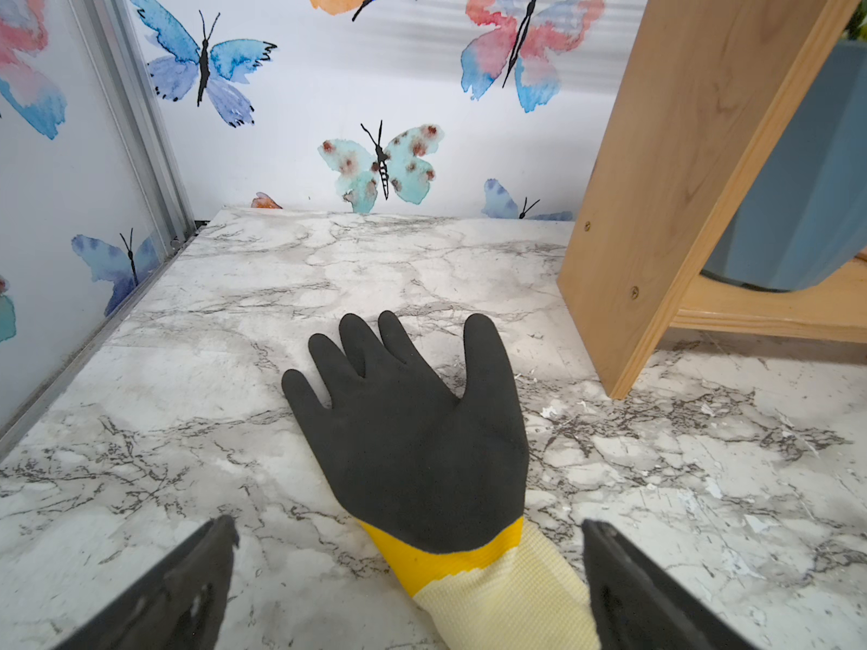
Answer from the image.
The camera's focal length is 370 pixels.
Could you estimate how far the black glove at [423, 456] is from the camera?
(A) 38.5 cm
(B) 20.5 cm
(B) 20.5 cm

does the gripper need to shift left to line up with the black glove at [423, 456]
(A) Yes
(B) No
(B) No

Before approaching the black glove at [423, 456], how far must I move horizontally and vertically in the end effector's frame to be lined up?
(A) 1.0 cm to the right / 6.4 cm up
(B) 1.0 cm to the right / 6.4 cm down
(B) 1.0 cm to the right / 6.4 cm down

